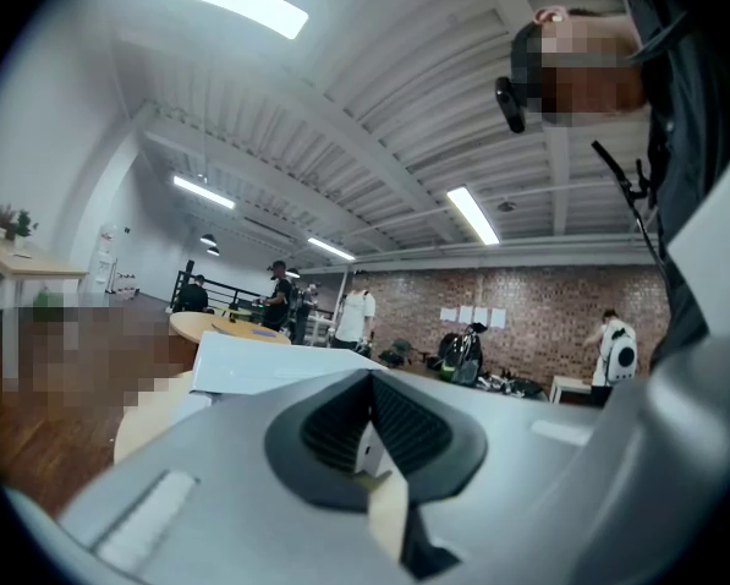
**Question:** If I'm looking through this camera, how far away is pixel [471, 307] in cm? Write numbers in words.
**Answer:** two hundred eighty-four centimetres

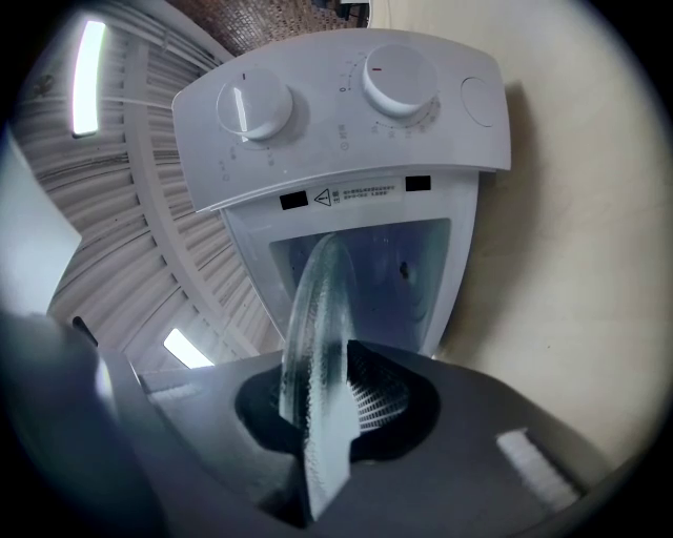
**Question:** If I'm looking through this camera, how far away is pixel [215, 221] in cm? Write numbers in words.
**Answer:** two hundred four centimetres

